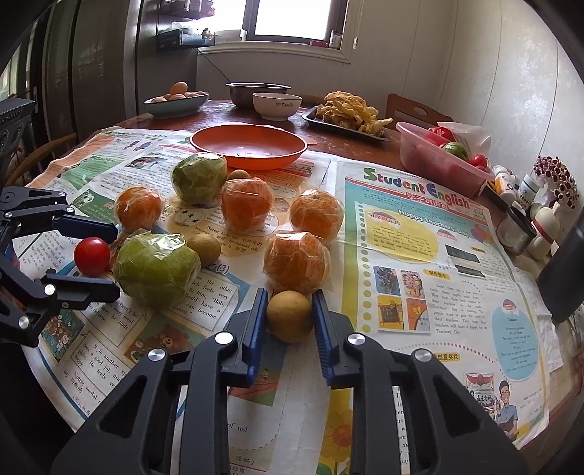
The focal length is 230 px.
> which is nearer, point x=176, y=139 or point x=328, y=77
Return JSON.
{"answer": "point x=176, y=139"}
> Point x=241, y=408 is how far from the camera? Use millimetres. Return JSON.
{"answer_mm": 84}
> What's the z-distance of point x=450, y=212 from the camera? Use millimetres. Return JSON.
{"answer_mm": 249}
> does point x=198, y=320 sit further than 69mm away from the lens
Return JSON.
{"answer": true}
